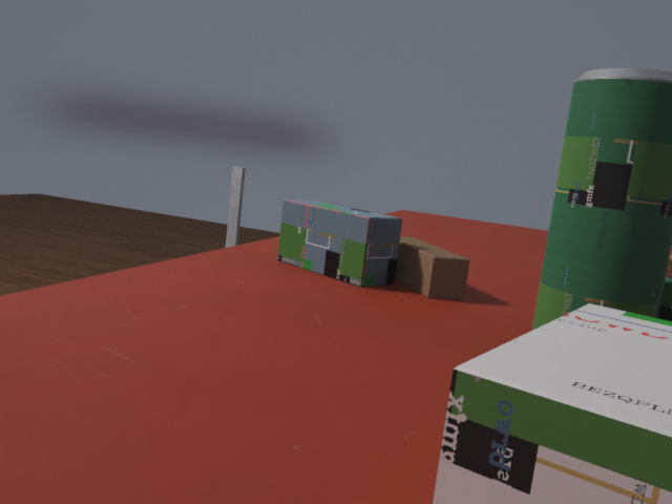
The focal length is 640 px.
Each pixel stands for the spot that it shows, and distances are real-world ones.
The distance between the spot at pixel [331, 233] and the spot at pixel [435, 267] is 7.6 centimetres.
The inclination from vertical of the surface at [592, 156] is 0°.
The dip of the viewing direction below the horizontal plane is 9°.
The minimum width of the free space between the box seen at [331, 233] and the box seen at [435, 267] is 0.9 centimetres.
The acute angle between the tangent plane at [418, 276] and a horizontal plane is 90°.
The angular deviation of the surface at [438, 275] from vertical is 0°.
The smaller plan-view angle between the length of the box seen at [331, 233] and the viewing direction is 44°.
